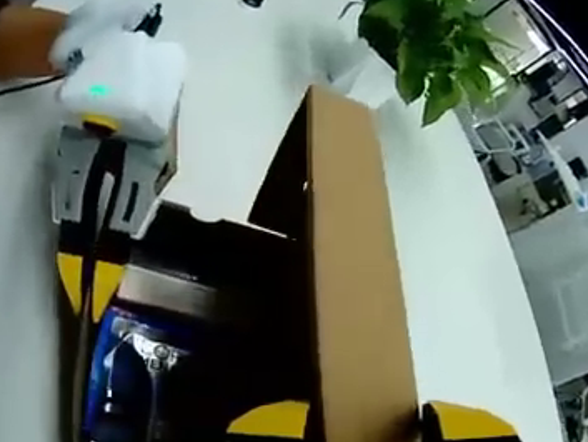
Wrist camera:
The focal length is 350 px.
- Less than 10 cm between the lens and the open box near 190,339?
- No.
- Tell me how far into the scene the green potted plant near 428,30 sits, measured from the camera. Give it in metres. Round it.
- Depth: 0.51 m.
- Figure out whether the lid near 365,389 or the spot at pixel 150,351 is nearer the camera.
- The lid near 365,389 is the nearer one.
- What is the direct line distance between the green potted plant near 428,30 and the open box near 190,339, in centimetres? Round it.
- Looks like 57 cm.
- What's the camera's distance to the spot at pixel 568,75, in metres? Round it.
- The depth is 3.95 m.
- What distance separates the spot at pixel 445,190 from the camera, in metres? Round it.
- The spot at pixel 445,190 sits about 0.74 m away.
